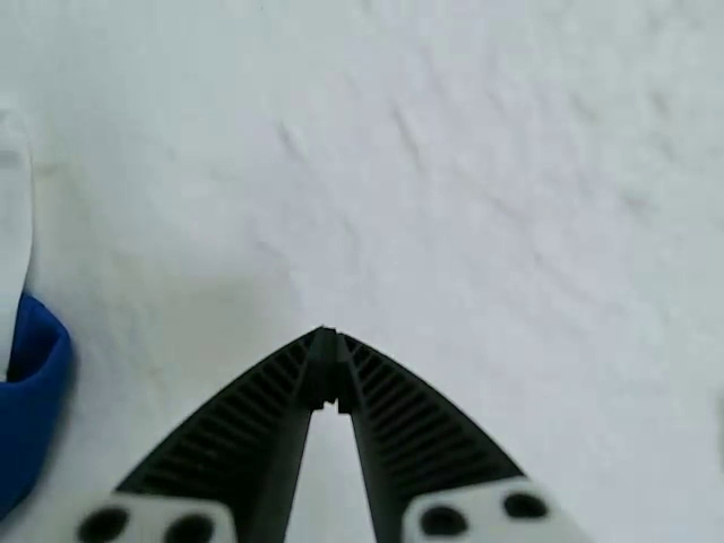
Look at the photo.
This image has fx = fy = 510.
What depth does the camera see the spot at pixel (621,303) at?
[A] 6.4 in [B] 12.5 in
A

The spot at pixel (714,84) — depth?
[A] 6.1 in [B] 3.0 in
A

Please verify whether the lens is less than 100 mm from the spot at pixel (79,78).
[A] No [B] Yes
A

